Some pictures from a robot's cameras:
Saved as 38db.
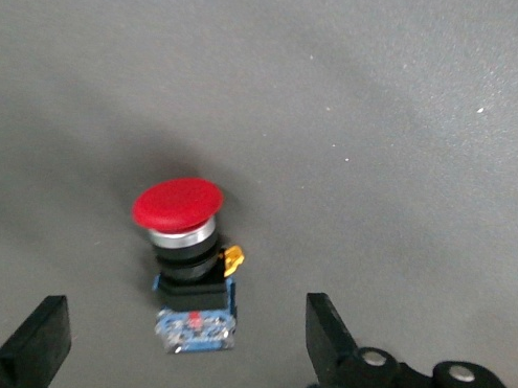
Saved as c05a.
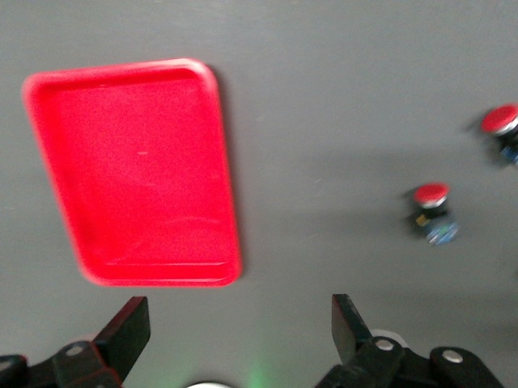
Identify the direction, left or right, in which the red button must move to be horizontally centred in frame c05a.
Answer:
Left
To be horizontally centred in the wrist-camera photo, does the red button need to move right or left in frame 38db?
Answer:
Right
